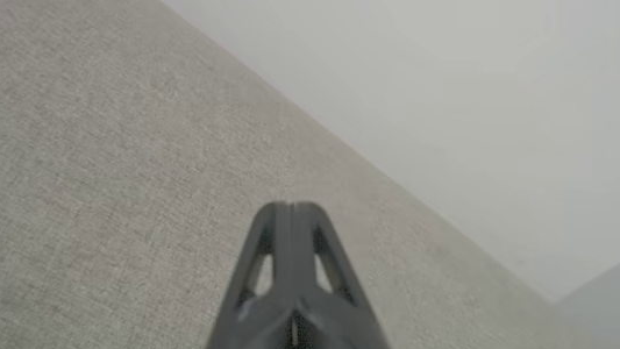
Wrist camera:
Operator: Estimate how far from the lens the spot at pixel column 607, row 292 is.
a) 34.9 inches b) 70.5 inches c) 17.3 inches d) 8.6 inches
Robot: a
Operator: Estimate depth: the spot at pixel column 491, row 28.
a) 13.6 inches b) 25.1 inches
Robot: b
Operator: Which object, the spot at pixel column 155, row 340 or the spot at pixel column 583, row 290, has more distance to the camera?
a) the spot at pixel column 155, row 340 b) the spot at pixel column 583, row 290
Robot: b
Operator: Depth to the spot at pixel column 185, row 214, please.
a) 18.9 inches b) 11.1 inches
Robot: b
